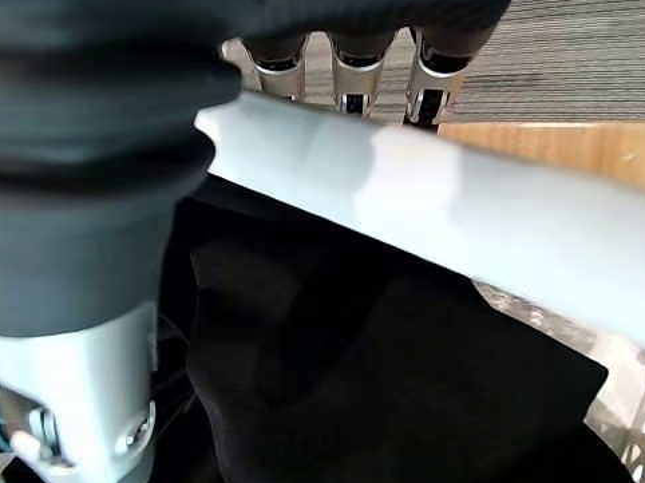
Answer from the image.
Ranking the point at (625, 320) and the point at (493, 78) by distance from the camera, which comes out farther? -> the point at (493, 78)
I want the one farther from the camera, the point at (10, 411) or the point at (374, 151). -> the point at (374, 151)
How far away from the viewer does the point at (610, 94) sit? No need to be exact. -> 506 mm
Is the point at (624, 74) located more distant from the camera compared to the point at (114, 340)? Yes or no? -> yes
